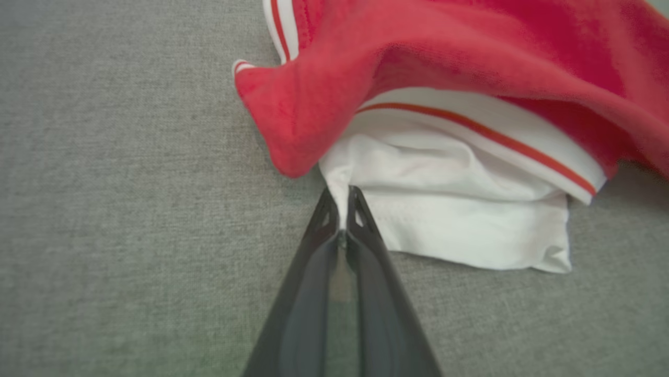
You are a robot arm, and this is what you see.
From where the camera sits, does the spot at (143,287) lie nearer than the spot at (168,141)?
Yes.
I'm trying to figure out if the spot at (160,78) or the spot at (66,245) is closer to the camera. Which?
Looks like the spot at (66,245).
depth of the spot at (286,181)
[mm]
It's roughly 100 mm from the lens.
Camera distance of the spot at (378,315) in mm?
60 mm from the camera.
Along the viewing direction, how far away is the spot at (216,253) in mm?
That's 85 mm.
In the actual world, the spot at (143,287) is how far from the spot at (66,245) in mm?
~31 mm
